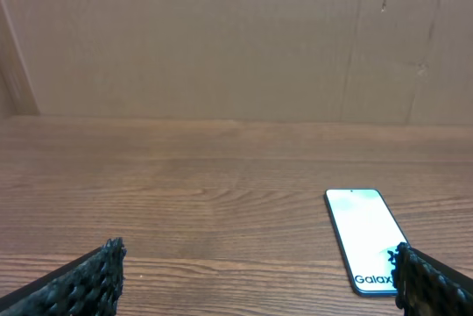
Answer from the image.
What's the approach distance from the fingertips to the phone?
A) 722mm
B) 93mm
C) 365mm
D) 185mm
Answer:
D)
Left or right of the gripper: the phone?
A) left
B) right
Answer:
B)
